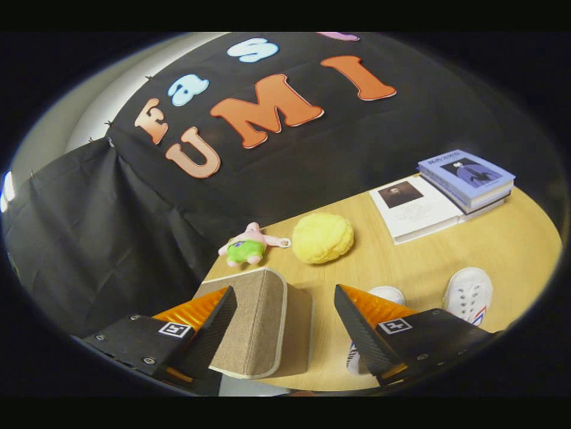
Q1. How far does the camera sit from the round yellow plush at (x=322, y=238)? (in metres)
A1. approx. 0.429 m

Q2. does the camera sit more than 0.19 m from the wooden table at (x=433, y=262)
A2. yes

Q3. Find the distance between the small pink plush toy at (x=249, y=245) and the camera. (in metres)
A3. approx. 0.613 m

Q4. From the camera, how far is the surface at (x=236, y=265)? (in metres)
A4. approx. 0.626 m

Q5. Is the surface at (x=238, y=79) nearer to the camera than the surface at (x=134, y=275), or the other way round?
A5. the surface at (x=238, y=79)

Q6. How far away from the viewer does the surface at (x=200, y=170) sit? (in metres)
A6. approx. 0.881 m

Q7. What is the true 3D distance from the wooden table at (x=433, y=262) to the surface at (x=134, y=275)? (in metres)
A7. approx. 1.314 m

